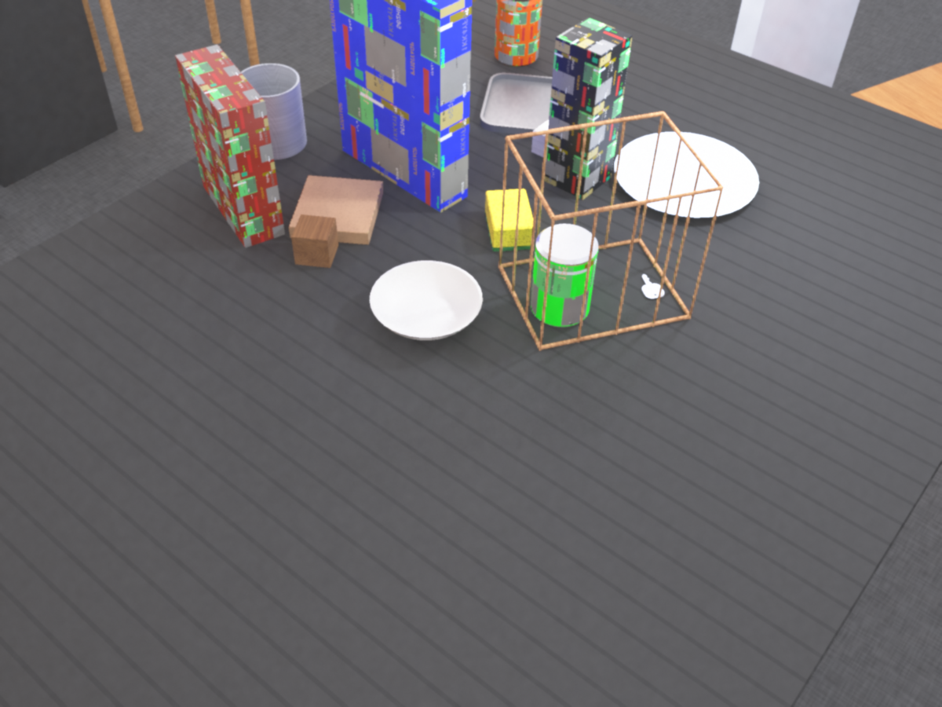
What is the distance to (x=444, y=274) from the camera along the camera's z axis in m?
1.248

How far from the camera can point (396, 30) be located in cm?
123.2

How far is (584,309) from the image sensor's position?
3.956ft

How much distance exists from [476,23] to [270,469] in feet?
3.356

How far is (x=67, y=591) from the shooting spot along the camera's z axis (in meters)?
0.950

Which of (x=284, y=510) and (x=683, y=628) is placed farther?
(x=284, y=510)

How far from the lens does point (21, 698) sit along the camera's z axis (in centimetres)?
87.5

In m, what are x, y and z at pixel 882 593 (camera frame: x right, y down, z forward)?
(0.782, 0.456, 1.859)

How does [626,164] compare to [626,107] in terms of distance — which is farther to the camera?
[626,107]

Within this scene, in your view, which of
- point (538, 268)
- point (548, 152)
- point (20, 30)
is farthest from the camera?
point (20, 30)

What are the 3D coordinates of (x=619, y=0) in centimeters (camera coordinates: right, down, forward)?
(53.3, -126.4, 350.5)

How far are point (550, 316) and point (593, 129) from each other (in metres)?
0.288

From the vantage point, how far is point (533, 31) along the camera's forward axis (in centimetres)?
160.5

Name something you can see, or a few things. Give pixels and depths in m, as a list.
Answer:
- can (563, 275): 1.151 m
- mug (280, 106): 1.392 m

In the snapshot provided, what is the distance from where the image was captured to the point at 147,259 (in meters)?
1.290

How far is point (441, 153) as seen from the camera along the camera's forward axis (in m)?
1.300

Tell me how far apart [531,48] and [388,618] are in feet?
3.417

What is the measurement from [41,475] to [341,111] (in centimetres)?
66.6
